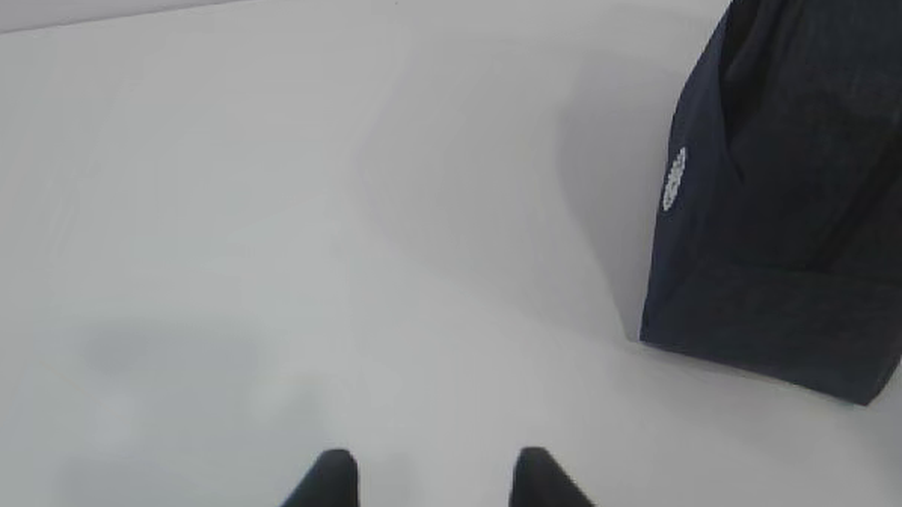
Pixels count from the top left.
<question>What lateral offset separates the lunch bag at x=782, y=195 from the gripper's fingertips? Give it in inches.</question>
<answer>right by 5.8</answer>
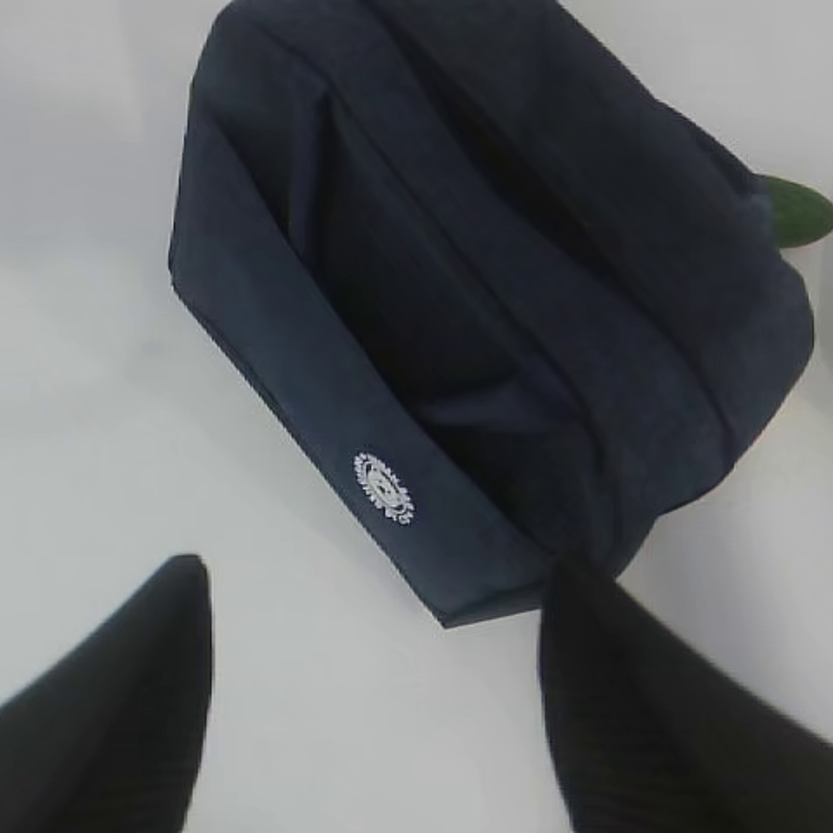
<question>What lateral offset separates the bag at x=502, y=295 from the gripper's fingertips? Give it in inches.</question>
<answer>right by 1.4</answer>
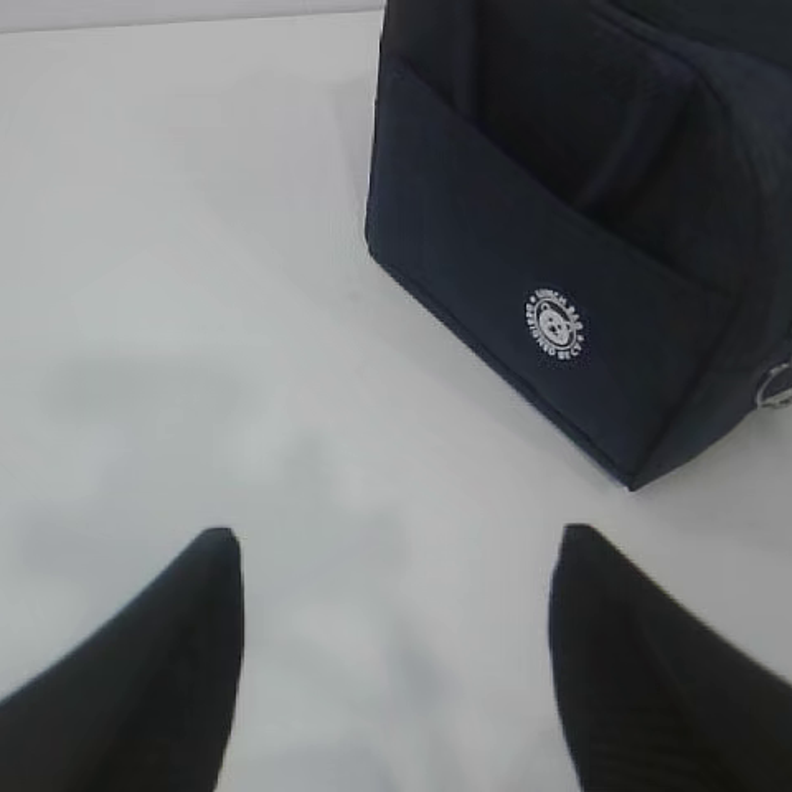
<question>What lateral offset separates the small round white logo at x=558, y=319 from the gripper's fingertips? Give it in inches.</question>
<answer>right by 3.0</answer>
